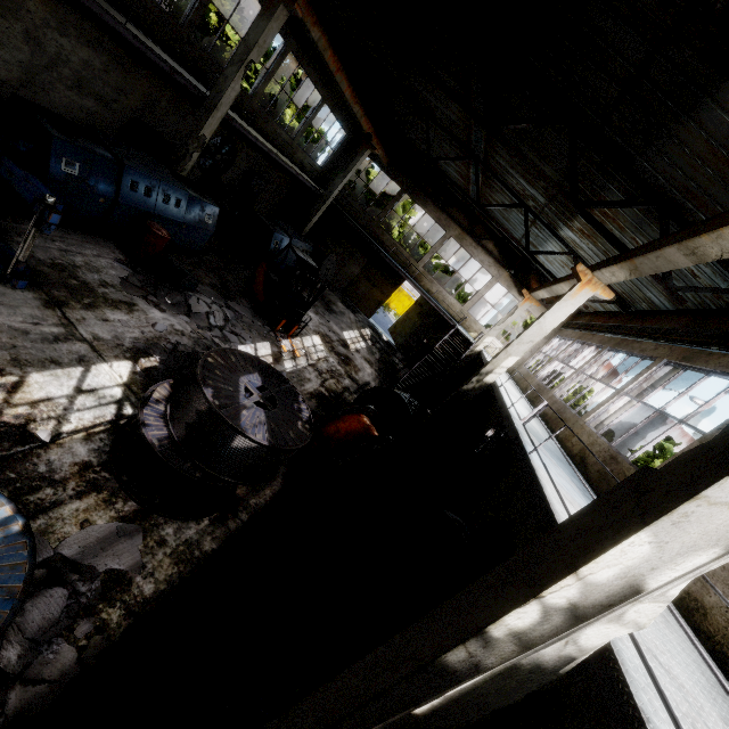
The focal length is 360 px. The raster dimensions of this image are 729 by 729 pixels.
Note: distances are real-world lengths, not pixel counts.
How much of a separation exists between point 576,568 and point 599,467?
7489 millimetres

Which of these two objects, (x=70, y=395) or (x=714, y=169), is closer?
(x=70, y=395)

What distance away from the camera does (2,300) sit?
19.2 ft

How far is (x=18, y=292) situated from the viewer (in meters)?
6.18

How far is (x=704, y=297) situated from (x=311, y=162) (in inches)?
822

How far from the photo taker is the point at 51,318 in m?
6.27

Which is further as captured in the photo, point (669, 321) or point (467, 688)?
point (669, 321)

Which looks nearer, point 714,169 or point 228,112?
point 714,169

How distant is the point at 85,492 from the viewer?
184 inches

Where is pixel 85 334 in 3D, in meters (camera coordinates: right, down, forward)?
(-5.01, -0.54, 6.55)

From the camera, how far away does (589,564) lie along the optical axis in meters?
2.02

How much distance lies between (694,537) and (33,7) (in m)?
16.3

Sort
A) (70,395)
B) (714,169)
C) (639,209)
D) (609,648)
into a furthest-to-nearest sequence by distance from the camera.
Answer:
(639,209)
(714,169)
(70,395)
(609,648)

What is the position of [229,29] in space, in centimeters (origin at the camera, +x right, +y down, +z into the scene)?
(-732, -1819, 1977)

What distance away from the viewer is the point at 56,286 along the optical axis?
22.6 feet

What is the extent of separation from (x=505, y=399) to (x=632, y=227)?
6259 mm

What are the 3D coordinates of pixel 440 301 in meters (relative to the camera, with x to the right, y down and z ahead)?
(4.93, -4.12, 23.73)

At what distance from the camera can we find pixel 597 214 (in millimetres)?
11102

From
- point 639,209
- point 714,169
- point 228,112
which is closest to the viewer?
point 714,169

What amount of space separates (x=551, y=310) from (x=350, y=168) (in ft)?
51.6

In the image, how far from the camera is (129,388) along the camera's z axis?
6.35 meters

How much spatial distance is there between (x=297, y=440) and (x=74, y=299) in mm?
5319

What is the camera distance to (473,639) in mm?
2262
